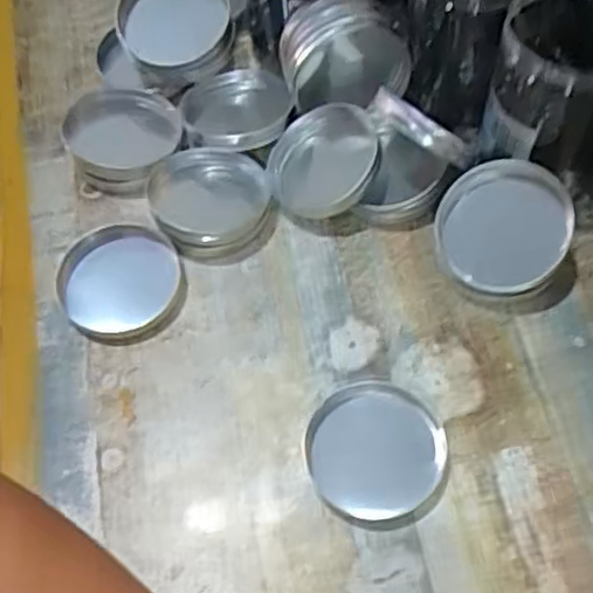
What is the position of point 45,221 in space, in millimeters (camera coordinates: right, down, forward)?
(-212, -62, 670)

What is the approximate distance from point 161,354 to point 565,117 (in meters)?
0.34

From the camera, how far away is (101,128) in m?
0.71

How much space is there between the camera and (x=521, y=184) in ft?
1.86

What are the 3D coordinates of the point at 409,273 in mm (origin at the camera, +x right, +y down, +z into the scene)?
(90, -17, 611)

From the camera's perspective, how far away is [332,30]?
0.62 meters

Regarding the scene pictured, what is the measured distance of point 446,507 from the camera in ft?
1.69

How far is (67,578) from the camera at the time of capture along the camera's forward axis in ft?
1.05

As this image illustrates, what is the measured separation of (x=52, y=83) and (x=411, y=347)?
41.3 centimetres

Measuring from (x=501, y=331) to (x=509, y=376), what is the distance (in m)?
0.04

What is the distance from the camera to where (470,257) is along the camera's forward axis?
58.9cm

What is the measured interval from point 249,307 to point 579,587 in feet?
1.01

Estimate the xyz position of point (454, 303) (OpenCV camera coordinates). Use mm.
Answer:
(122, 7, 590)

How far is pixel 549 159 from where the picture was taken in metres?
0.58

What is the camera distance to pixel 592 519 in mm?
501

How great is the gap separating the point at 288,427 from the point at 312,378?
0.04 meters

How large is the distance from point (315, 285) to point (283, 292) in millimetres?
26

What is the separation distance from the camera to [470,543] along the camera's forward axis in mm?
502
